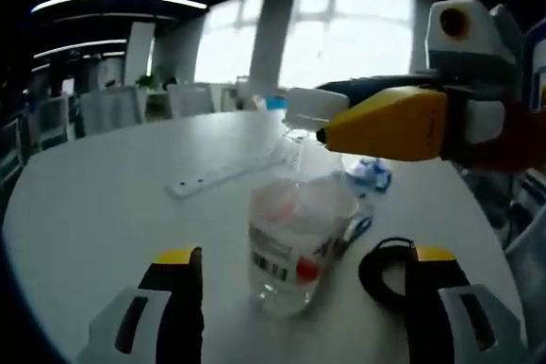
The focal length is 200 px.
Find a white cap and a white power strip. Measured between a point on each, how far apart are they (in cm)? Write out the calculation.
White cap: pixel (312, 106), depth ≈ 9.4 cm
White power strip: pixel (213, 179), depth ≈ 34.8 cm
Gap across the image ≈ 17.3 cm
Depth gap = 34.8 - 9.4 = 25.4 cm
Straight-line distance = √(gap across the image² + depth gap²) = √(17.3² + 25.4²) = 30.7 cm
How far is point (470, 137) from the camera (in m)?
0.07
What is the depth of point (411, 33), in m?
1.73
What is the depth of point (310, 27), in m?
2.33
